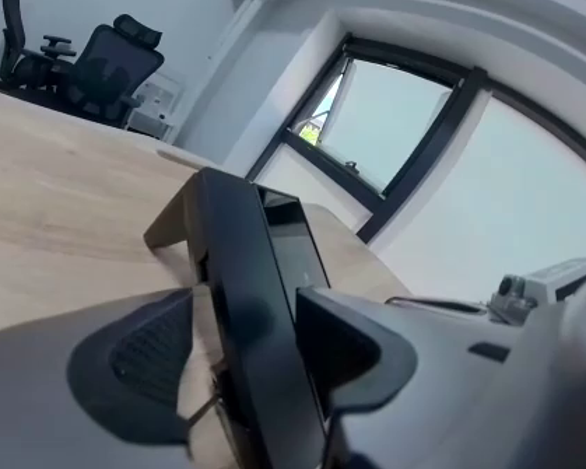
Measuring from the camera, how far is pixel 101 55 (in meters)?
0.601

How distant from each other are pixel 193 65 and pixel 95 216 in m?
2.088

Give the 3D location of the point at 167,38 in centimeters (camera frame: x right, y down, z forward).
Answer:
(-98.9, -161.9, 107.3)

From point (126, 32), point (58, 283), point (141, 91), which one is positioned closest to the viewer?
point (58, 283)

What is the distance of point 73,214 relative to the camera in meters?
0.112

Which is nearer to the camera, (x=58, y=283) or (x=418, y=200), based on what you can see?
(x=58, y=283)

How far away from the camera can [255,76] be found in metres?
1.192

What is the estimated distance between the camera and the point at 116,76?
70.7 cm

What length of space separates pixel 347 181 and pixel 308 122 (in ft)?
2.062

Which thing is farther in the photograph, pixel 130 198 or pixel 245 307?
pixel 130 198

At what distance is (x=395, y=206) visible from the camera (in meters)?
0.953

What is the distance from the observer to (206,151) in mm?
1412

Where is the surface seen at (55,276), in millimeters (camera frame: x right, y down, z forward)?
(-139, 35, 81)

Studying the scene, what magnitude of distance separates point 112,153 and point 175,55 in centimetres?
192.0

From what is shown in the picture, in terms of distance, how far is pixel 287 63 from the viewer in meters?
1.039

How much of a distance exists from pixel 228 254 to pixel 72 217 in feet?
0.456

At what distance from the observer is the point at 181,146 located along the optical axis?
1.685 m

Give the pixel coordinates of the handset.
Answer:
(252, 352)
